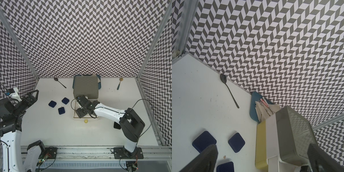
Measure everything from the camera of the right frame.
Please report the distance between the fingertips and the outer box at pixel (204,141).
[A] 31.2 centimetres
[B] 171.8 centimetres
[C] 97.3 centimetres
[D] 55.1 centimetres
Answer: A
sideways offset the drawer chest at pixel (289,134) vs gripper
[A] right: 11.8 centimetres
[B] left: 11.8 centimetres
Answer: A
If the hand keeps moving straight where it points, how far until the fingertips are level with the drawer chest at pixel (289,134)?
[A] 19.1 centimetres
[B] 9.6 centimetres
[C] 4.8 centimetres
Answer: A
